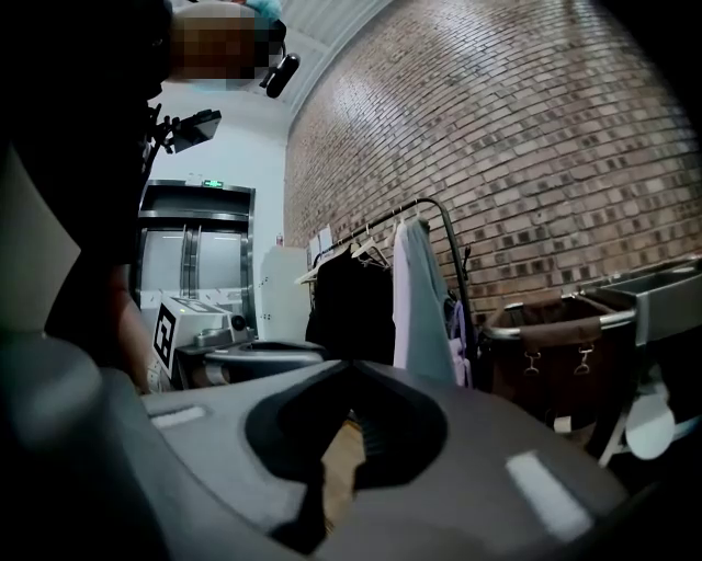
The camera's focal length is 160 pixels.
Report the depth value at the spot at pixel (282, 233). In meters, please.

2.495

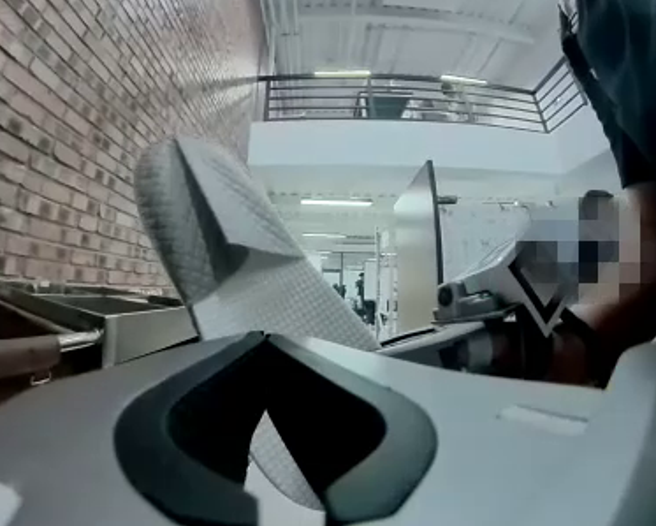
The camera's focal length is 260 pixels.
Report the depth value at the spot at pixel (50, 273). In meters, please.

0.525

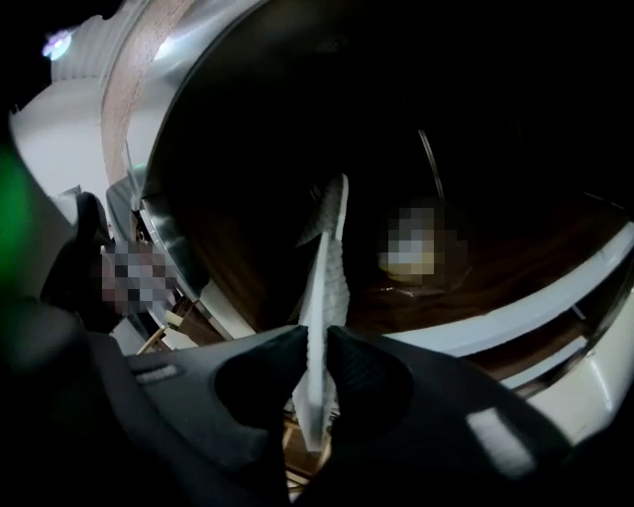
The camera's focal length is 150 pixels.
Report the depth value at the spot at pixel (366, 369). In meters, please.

0.062

